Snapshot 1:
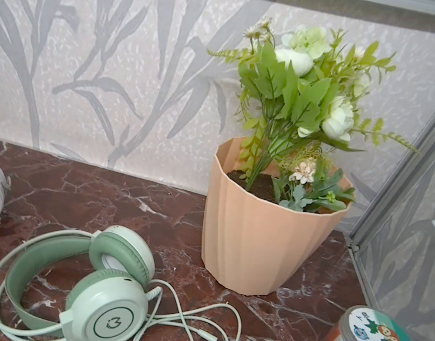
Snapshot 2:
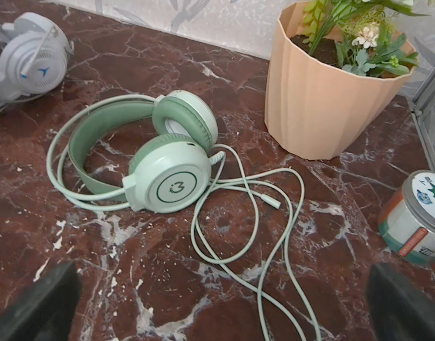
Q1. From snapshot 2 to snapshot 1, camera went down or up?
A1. up

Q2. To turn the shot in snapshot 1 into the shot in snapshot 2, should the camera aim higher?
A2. no

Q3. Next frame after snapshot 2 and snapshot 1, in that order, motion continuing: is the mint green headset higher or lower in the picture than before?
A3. lower

